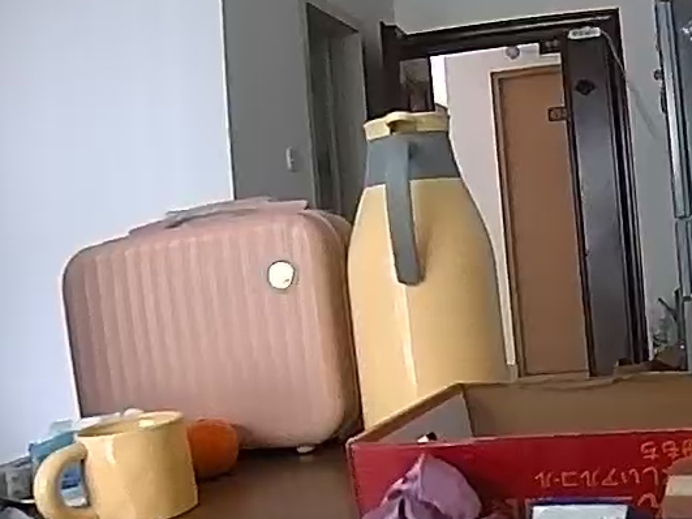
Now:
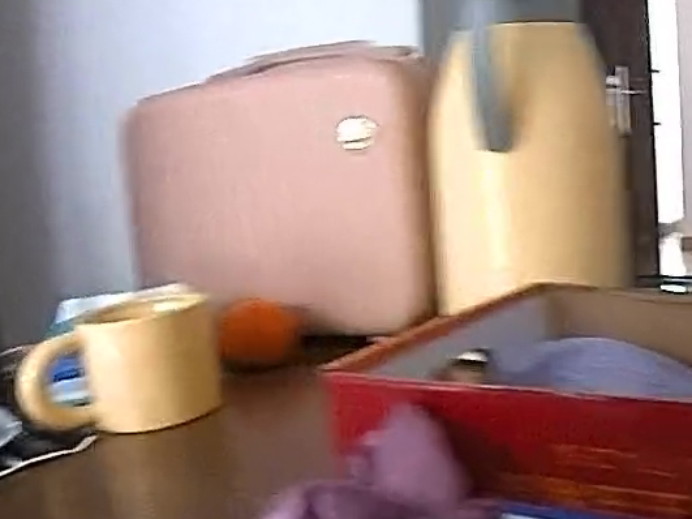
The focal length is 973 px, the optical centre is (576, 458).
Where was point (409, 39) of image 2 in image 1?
[225, 191]
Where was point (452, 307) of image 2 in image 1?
[384, 410]
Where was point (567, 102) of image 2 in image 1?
[459, 241]
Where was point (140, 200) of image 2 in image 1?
[83, 338]
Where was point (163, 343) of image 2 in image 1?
[153, 451]
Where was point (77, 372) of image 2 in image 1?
[78, 480]
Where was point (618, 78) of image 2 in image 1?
hidden
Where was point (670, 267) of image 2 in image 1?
hidden
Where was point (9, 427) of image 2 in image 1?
out of view
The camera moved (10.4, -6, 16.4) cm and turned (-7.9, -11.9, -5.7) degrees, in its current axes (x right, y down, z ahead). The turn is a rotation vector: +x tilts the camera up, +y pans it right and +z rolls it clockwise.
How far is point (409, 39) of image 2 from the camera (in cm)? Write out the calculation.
In image 1: (225, 191)
Lens distortion: too large to triangulate
Estimated depth ≈ 283.4 cm
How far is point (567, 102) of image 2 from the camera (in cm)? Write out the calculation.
In image 1: (459, 241)
Lens distortion: too large to triangulate
Estimated depth ≈ 65.0 cm
